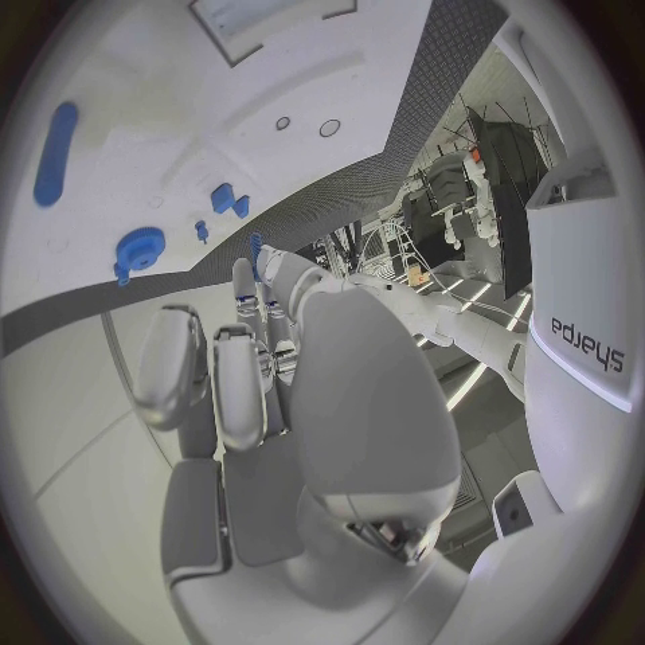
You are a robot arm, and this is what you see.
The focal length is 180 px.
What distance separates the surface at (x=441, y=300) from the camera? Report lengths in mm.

399 mm

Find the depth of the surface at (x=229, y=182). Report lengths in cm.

15 cm

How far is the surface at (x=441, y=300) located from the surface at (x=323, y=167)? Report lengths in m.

0.39 m

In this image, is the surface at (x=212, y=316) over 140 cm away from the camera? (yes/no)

no

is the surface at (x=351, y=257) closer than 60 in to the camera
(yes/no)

yes

